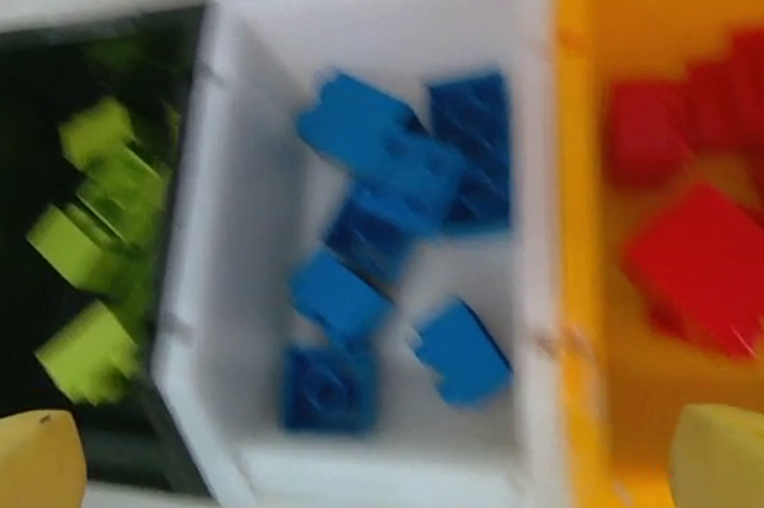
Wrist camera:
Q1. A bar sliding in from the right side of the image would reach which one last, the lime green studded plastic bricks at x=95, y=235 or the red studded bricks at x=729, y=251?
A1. the lime green studded plastic bricks

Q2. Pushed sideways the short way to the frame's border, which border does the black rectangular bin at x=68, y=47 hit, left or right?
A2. left

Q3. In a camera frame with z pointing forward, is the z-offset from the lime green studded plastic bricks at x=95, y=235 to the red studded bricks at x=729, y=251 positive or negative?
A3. negative

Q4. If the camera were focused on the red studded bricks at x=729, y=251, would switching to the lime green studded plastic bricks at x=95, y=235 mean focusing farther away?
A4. yes

